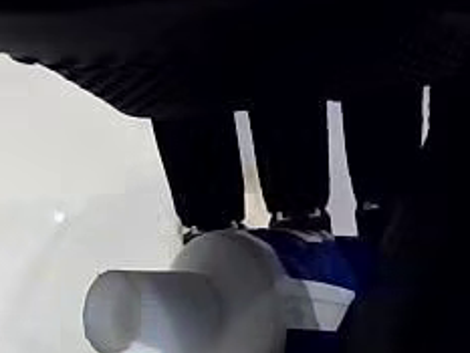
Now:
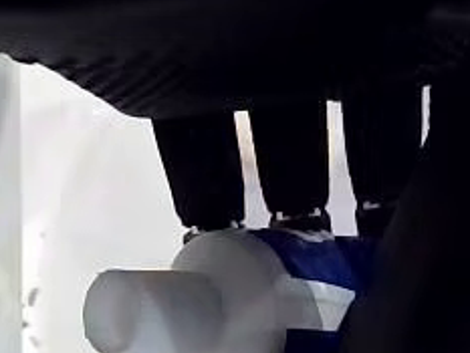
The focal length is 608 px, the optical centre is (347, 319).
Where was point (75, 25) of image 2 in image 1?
on the gripper
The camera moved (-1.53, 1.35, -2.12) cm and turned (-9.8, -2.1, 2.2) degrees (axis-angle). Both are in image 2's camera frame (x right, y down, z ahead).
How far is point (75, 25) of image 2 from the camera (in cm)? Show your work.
In image 1: it moves with the camera, so can't triangulate
Depth by eye ≈ 5.5 cm
